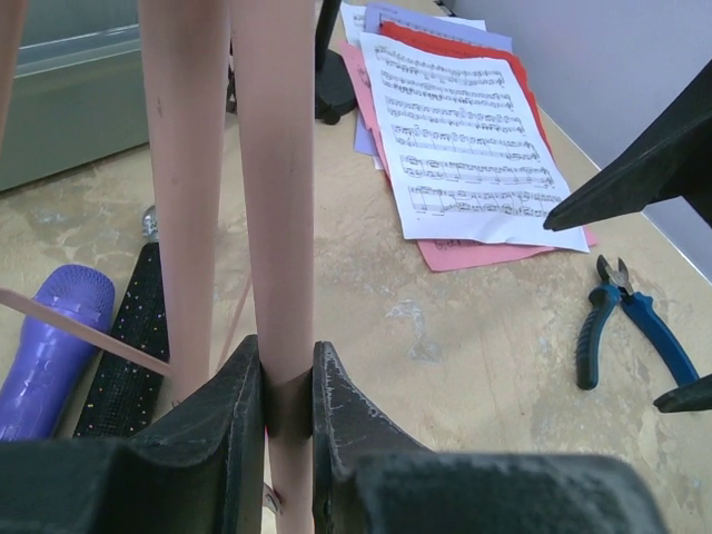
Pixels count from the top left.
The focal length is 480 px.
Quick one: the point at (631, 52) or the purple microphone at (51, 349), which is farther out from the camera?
the point at (631, 52)
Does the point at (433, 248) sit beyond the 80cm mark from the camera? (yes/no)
no
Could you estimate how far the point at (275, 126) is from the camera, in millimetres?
85mm
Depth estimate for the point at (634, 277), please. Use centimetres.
50.7cm
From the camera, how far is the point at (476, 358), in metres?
0.394m
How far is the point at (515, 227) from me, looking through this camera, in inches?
18.9in
